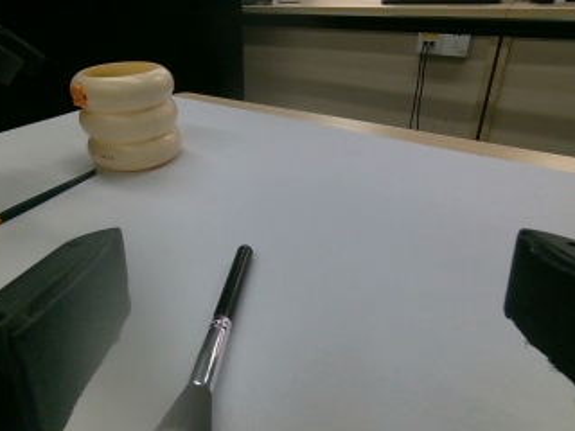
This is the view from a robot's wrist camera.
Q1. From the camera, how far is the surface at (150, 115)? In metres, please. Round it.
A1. 0.39 m

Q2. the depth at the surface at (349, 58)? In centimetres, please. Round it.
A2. 154 cm

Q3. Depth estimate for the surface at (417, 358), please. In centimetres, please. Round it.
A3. 21 cm

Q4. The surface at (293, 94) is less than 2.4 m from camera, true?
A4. Yep

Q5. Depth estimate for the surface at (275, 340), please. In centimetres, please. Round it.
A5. 22 cm

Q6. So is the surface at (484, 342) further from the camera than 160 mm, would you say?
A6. Yep

